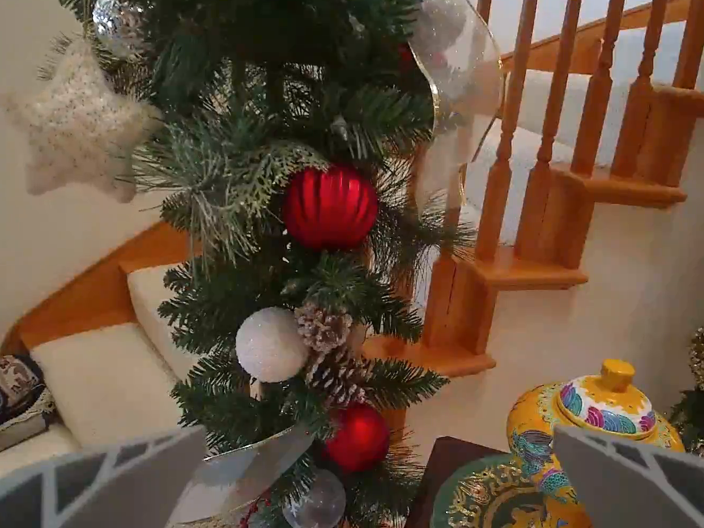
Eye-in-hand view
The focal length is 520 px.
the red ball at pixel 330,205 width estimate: 74 mm.
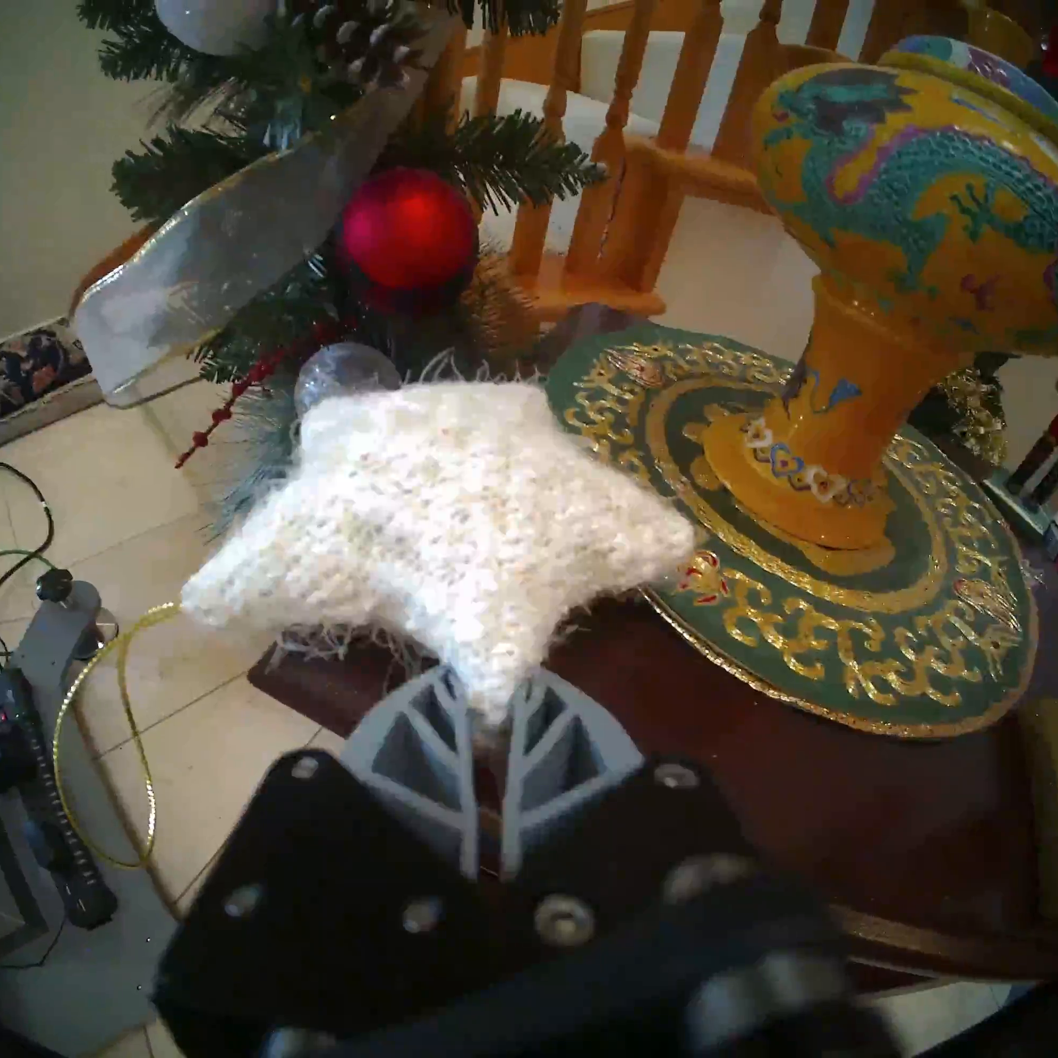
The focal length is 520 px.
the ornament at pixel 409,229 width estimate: 72 mm.
